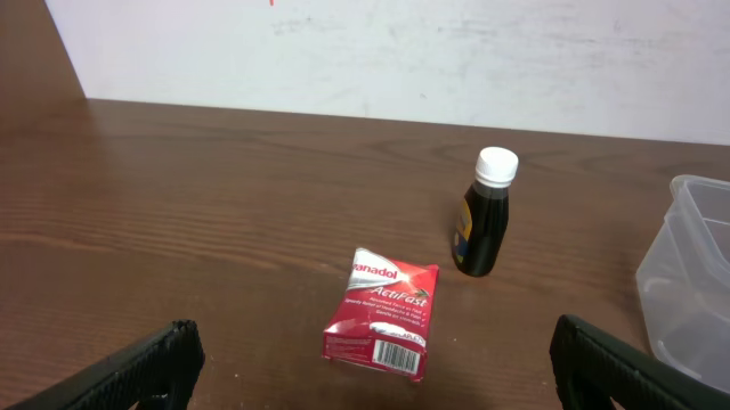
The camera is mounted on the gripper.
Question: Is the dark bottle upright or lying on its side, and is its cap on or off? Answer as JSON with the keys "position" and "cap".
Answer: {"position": "upright", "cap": "on"}

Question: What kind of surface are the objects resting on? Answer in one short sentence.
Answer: They are resting on a brown surface with a wood-grain look.

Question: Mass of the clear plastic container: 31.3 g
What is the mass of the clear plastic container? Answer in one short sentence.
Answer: The clear plastic container has a mass of 31.3 g.

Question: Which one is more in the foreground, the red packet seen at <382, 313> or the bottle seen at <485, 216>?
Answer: red packet

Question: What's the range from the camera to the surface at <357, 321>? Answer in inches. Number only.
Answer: 9.7

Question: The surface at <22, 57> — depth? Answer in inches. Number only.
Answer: 20.6

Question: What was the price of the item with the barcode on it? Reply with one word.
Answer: Unknown

